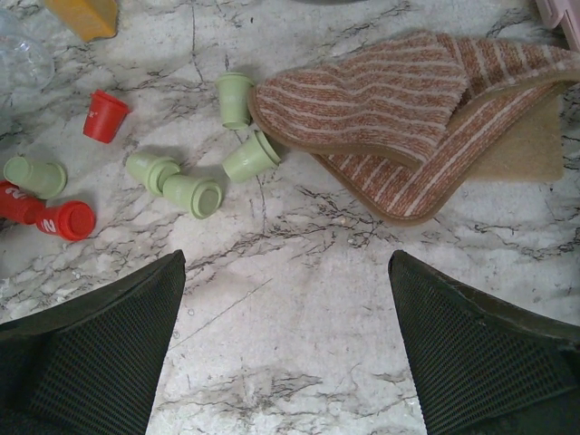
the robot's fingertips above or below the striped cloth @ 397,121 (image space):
below
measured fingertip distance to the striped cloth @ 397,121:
0.163 m
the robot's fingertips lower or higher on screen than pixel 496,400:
higher
